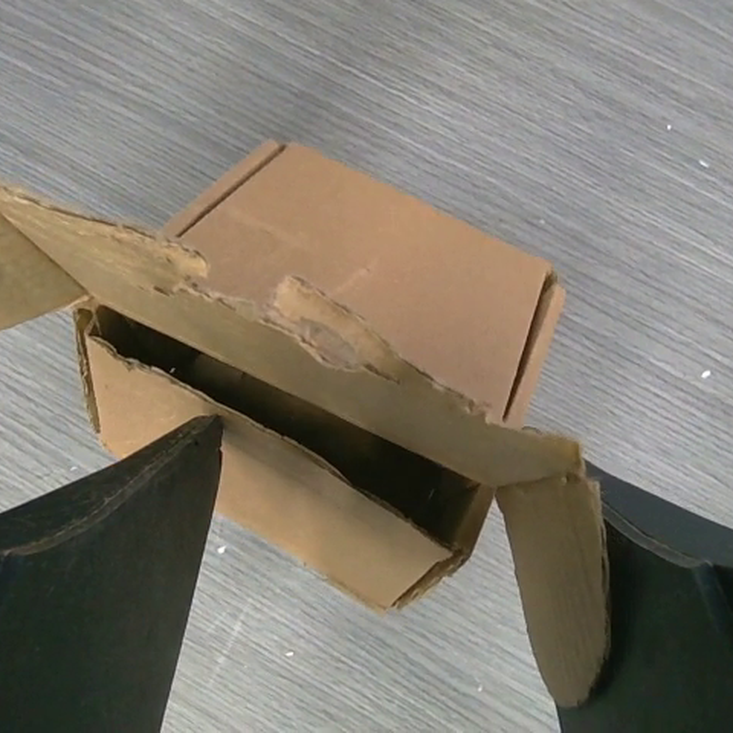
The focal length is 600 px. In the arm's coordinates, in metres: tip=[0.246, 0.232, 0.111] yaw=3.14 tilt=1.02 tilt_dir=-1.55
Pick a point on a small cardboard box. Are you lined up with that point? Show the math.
Small cardboard box: at (359, 507)
Where the gripper would land if lowered straight down: (362, 438)
Error right in the picture ~ -0.001 m
Error up in the picture ~ -0.017 m
Picture right, in the arm's axes = (cos(yaw), sin(yaw)) = (cos(3.14), sin(3.14)) = (-1.000, 0.002)
Picture up, in the arm's axes = (-sin(yaw), cos(yaw)) = (-0.002, -1.000)
Move = error right * picture right + error up * picture up = -0.001 * (-1.000, 0.002) + (-0.017) * (-0.002, -1.000) = (0.001, 0.017) m
Target = tip + move = (0.246, 0.232) + (0.001, 0.017) = (0.247, 0.249) m
Length of the move = sqrt(0.001**2 + 0.017**2) = 0.017 m
Lined up (within 0.02 m)? 0.017 < 0.02, so yes
